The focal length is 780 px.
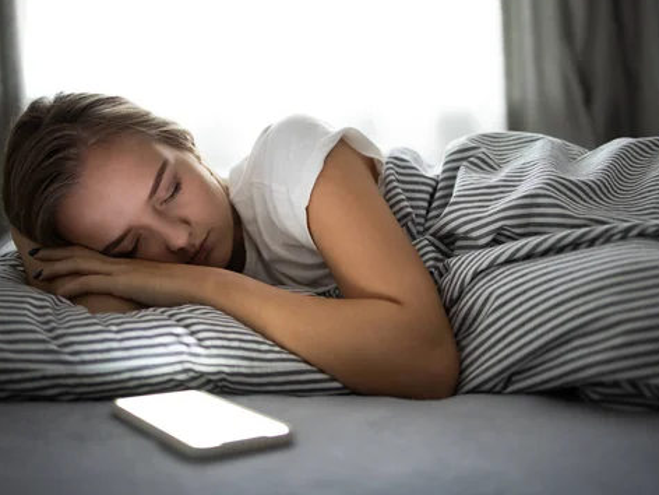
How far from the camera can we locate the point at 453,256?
1.20 m

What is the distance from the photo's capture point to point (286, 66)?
7.79 ft

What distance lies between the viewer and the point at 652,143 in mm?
1368

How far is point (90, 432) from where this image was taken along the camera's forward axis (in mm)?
772

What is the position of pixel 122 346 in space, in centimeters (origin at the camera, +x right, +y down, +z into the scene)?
(-25, 12, 95)

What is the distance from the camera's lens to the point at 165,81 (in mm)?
2337

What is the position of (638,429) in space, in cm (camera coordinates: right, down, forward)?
(29, 17, 74)

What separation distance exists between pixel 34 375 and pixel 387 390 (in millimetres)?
421

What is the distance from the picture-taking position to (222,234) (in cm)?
125

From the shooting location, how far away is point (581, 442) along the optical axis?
701 millimetres

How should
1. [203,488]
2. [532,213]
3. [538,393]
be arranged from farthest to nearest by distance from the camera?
[532,213]
[538,393]
[203,488]

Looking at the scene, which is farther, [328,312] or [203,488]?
[328,312]

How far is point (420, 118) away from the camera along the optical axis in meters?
2.41

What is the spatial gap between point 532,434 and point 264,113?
1786 mm

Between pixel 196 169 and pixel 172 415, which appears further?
pixel 196 169

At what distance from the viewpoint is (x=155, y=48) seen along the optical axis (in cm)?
232

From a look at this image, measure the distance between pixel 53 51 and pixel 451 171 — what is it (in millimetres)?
1478

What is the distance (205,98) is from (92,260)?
1.24 meters

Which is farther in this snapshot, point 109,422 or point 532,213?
point 532,213

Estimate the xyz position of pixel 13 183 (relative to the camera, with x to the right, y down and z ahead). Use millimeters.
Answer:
(-501, -101, 1249)

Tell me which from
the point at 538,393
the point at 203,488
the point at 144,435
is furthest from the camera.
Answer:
the point at 538,393

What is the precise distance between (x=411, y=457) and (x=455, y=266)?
1.52 feet

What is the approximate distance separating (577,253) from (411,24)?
5.19 feet
